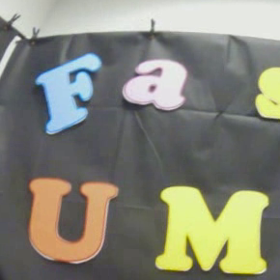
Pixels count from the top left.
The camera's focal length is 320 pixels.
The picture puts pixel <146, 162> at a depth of 1.067 m.
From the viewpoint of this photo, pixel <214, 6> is 1.462 m away.
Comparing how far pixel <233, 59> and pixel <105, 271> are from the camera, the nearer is pixel <105, 271>.
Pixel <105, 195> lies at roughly 1.021 m from the camera.
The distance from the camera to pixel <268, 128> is 1.057 m.
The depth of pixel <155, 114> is 1.148 m.
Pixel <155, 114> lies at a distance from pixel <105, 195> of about 0.373 m.
